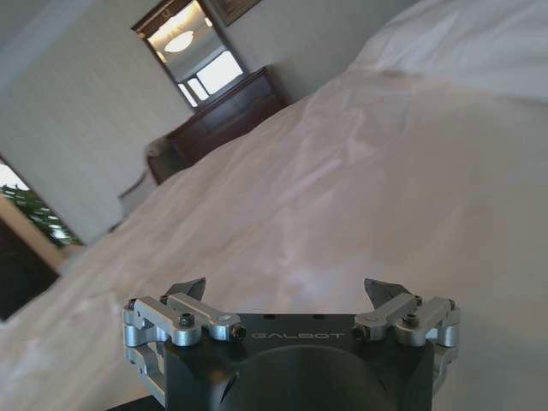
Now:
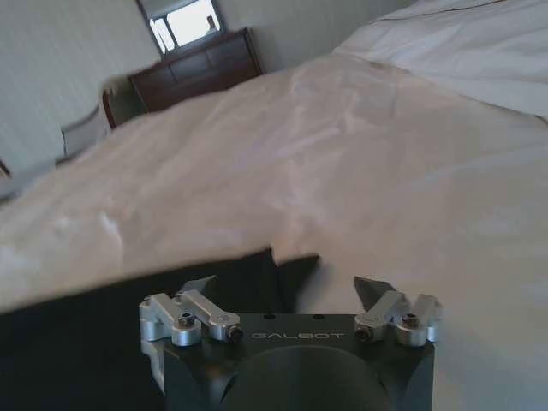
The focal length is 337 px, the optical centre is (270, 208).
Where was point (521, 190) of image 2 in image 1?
out of view
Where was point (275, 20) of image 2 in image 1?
[292, 52]
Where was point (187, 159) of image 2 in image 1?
[198, 218]
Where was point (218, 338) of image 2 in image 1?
on the gripper
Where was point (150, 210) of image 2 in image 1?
[154, 285]
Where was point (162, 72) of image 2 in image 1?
[196, 125]
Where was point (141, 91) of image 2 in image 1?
[180, 146]
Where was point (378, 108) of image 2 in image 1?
[385, 125]
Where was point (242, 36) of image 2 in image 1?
[263, 75]
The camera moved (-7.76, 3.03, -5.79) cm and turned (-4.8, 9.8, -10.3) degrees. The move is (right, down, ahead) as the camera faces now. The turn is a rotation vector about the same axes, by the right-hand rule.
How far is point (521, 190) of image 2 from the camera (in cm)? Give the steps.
Same point in image 1: out of view, so can't triangulate
Depth ≈ 27.0 cm
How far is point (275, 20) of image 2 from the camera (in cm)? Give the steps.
Same point in image 1: (292, 52)
Lens distortion: small
Without the rotation = (292, 52) rotated by (4.8, -9.8, 10.3) degrees = (266, 19)
Parallax in x = 266 - 275 = -9 px, too small to triangulate
Depth ≈ 312.1 cm
